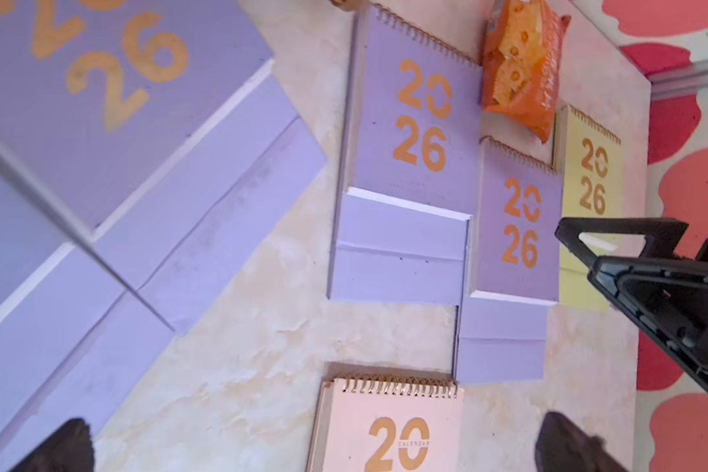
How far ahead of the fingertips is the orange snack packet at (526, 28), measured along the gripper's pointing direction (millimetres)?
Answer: 364 millimetres
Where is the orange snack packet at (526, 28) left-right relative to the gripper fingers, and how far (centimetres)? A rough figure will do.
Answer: 20 centimetres right
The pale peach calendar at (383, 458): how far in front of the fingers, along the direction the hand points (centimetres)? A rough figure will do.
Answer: 15 centimetres
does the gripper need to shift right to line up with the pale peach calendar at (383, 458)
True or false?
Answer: true
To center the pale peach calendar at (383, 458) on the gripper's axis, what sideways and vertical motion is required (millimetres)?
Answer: 59 millimetres right; 239 millimetres down
